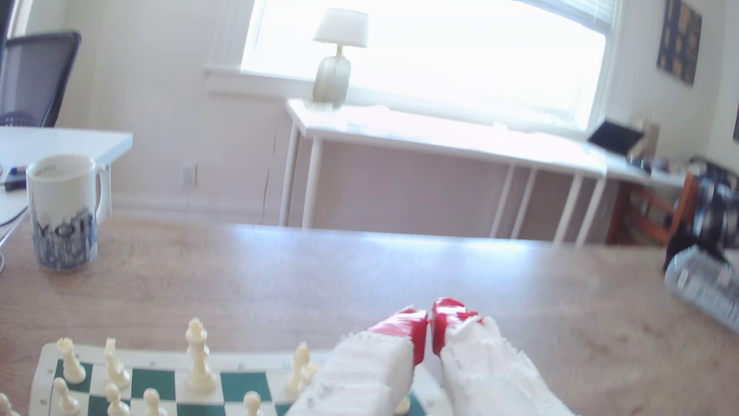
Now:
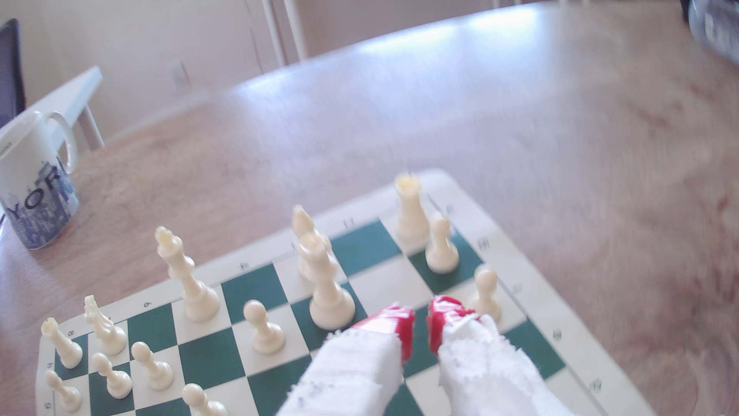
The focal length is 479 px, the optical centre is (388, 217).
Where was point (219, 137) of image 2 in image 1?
[236, 261]
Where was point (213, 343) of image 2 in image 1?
[206, 411]
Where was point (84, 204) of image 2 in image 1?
[102, 257]
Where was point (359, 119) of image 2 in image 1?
[355, 292]
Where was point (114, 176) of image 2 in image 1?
[136, 249]
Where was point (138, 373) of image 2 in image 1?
[139, 409]
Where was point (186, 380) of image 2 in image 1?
out of view
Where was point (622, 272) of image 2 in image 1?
out of view
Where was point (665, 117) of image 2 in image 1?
[609, 347]
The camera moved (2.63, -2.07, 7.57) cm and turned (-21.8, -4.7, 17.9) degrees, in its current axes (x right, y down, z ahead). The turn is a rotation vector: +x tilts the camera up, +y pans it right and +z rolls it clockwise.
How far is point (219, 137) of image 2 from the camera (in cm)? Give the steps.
Match in image 1: (236, 261)
Lens distortion: too large to triangulate
Depth ≈ 40.4 cm
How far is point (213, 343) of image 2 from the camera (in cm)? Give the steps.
Match in image 1: (206, 411)
Lens distortion: too large to triangulate
Depth ≈ 23.6 cm
